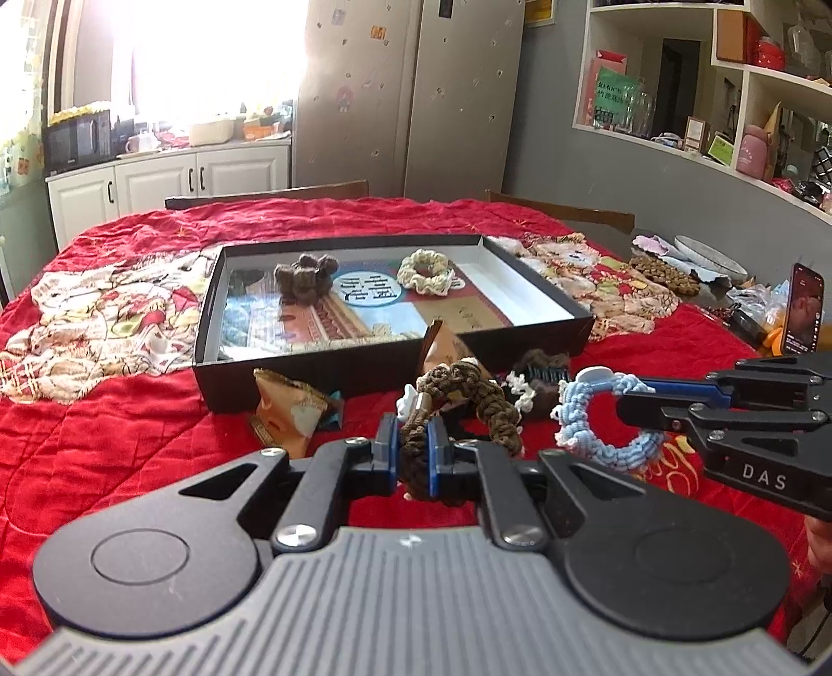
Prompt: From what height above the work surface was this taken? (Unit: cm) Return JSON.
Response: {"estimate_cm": 18.3}

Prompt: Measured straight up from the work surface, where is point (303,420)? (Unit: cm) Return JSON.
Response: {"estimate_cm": 2.0}

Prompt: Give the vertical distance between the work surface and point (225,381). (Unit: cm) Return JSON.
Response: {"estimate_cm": 2.4}

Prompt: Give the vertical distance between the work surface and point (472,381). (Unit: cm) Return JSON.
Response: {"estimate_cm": 6.9}

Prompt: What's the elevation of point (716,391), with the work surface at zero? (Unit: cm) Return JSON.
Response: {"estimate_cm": 9.1}

